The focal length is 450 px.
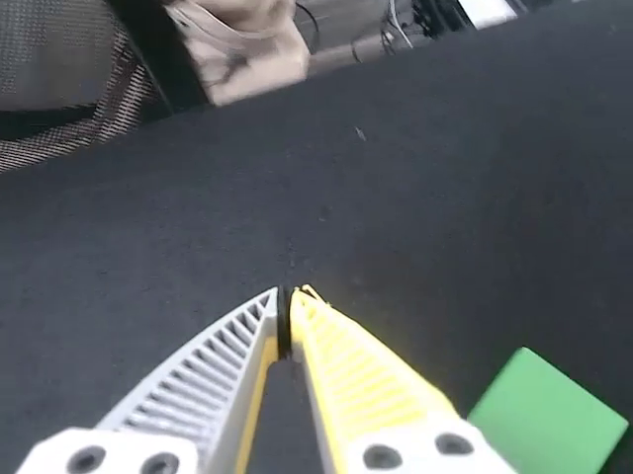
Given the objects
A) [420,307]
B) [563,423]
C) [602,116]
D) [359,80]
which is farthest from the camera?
[359,80]

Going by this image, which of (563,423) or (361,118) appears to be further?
(361,118)

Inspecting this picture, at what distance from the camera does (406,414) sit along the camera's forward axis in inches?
3.27

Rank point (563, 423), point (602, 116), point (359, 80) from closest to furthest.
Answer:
point (563, 423) → point (602, 116) → point (359, 80)

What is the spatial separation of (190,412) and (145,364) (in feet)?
0.279

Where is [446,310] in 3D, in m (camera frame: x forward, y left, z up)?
(0.152, -0.047, -0.027)

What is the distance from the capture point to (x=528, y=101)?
181 millimetres

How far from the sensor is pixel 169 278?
0.564 ft

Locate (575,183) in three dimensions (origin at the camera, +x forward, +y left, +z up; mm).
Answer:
(163, -97, 17)

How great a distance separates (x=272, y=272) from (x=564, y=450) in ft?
0.344

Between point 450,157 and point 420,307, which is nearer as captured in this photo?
point 420,307

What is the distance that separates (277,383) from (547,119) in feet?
0.468

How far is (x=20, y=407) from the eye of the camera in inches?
6.33

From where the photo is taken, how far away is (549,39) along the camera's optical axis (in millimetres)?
193

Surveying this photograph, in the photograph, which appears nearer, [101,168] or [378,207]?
[378,207]

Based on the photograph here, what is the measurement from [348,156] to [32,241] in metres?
0.137

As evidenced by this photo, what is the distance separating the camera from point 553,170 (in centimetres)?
16.7

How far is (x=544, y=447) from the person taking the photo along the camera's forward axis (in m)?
0.128

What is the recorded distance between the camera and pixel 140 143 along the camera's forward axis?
0.668 feet

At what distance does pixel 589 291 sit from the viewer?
14.8cm

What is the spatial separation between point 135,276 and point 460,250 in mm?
122

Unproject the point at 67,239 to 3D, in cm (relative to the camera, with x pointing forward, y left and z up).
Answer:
(18.7, 9.9, -0.3)

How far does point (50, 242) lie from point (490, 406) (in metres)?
0.176
